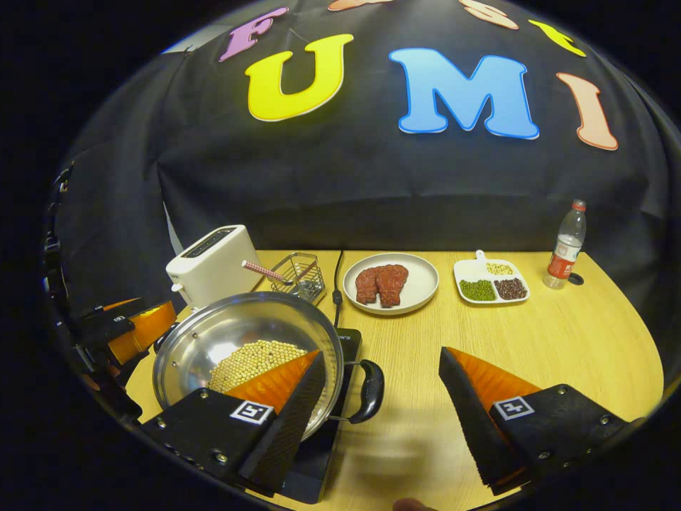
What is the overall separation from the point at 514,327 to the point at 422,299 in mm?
188

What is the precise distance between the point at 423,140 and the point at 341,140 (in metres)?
0.195

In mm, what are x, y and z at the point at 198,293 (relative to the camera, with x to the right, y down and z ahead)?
(-291, 82, 394)

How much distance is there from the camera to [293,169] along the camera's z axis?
56.7 centimetres

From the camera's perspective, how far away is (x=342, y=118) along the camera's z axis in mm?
462

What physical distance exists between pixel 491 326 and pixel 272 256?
2.074 feet

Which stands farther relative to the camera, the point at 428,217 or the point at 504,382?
the point at 428,217

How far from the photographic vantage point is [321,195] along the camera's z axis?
0.589m

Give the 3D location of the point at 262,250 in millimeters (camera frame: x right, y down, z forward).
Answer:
(-272, -19, 757)

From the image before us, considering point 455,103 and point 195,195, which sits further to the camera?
point 195,195

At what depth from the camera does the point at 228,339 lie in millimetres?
290

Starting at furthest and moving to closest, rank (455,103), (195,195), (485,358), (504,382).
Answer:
(195,195) > (455,103) > (485,358) > (504,382)

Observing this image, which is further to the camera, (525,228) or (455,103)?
(525,228)

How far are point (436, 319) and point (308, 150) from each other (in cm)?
53.3

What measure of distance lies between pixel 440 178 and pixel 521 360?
0.465 metres

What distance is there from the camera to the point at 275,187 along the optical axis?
61.3 cm

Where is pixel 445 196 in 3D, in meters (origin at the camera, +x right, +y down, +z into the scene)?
(0.248, -0.163, 0.490)

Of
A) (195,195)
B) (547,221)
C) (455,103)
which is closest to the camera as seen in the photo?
(455,103)

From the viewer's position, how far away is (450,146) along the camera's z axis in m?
0.422

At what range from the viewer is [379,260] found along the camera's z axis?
549mm

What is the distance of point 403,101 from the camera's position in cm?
39.8

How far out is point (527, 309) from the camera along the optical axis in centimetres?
32.3

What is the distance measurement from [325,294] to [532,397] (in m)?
0.458
